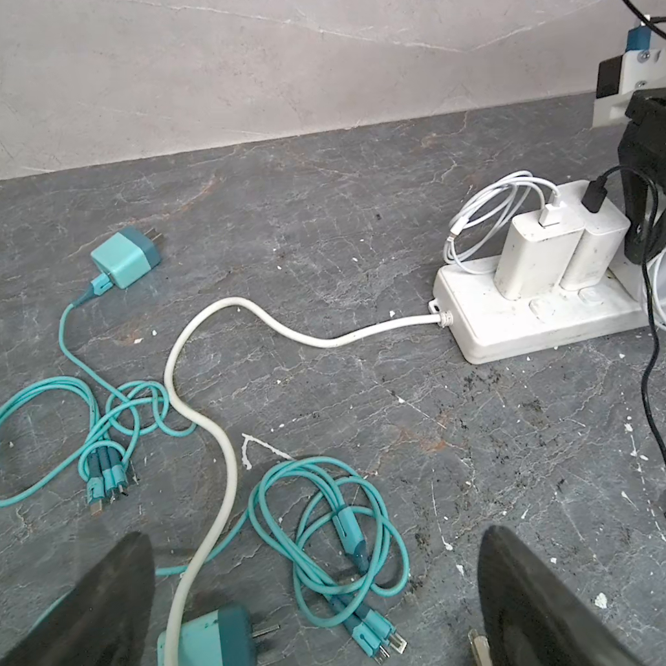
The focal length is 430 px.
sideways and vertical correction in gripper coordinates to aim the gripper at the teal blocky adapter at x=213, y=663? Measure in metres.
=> 0.050 meters left; 0.150 meters down.
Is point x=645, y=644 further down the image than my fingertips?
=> Yes.
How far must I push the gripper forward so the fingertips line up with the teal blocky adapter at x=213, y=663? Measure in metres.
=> 0.055 meters.
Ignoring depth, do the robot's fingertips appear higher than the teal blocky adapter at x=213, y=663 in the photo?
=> Yes.
